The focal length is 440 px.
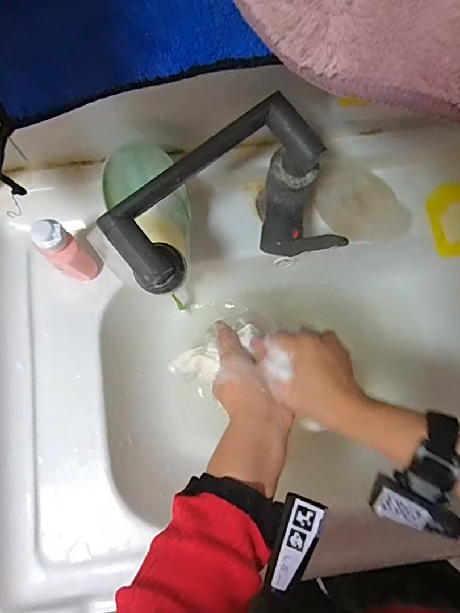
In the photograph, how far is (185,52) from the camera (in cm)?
23.7

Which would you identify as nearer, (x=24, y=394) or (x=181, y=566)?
(x=181, y=566)

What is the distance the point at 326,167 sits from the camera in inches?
19.42

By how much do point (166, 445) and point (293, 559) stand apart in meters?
0.257

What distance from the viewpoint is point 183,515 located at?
33.4 cm

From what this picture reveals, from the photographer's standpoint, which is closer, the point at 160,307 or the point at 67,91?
the point at 67,91

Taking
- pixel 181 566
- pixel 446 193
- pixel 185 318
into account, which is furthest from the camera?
pixel 185 318

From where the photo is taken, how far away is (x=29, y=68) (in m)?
0.224

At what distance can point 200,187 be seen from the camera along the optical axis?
529 millimetres

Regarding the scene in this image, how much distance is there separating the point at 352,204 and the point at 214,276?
0.189 meters

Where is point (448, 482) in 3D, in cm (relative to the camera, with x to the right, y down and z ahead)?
(17.1, 13.8, 34.3)

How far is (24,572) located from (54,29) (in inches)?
18.39

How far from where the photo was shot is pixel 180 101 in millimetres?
446

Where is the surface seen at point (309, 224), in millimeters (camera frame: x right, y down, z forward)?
(98, -102, 543)

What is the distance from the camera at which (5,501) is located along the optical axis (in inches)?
17.51

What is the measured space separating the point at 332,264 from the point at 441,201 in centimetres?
15.1

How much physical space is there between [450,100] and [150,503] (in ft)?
1.567

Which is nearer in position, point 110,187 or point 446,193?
point 110,187

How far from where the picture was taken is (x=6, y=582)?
0.422 meters

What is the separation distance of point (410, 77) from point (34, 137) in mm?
410

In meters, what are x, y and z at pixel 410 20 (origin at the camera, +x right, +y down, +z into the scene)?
(0.060, -0.095, 0.146)

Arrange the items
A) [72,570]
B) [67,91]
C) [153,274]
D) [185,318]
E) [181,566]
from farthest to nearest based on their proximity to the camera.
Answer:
[185,318] > [72,570] > [153,274] > [181,566] > [67,91]

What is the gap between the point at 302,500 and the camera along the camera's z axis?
0.338 meters
